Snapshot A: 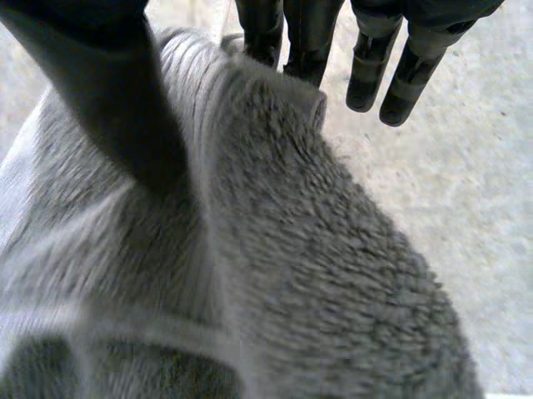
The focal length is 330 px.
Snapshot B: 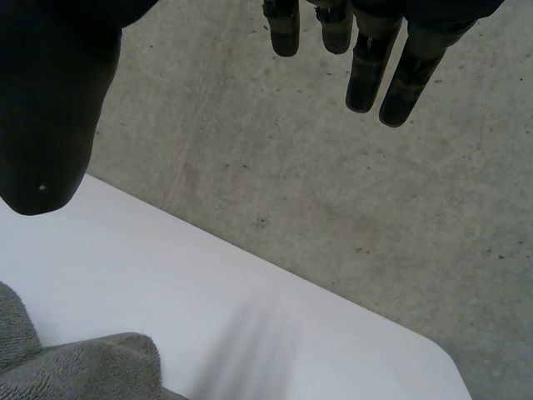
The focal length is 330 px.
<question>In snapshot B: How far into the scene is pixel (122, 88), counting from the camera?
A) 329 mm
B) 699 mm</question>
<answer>B</answer>
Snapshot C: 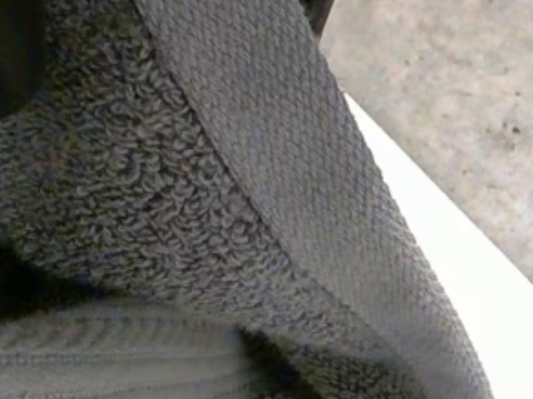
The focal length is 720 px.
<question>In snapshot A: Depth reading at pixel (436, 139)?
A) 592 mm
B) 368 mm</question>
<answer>A</answer>
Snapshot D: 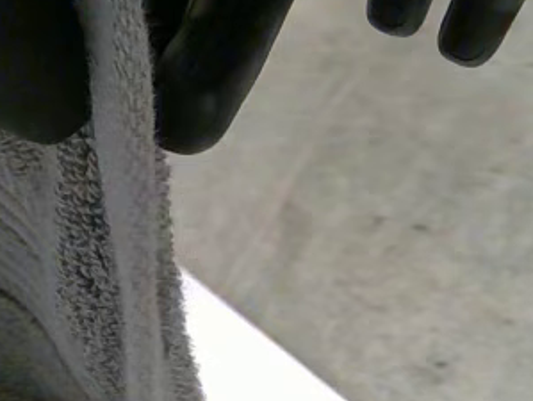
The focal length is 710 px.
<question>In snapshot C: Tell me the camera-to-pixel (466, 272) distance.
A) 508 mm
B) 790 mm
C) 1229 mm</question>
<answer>A</answer>
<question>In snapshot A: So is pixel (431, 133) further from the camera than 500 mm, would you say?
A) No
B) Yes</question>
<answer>B</answer>
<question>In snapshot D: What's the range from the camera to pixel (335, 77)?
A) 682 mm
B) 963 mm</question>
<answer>A</answer>
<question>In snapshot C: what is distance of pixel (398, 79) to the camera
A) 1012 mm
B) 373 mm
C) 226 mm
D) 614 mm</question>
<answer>D</answer>
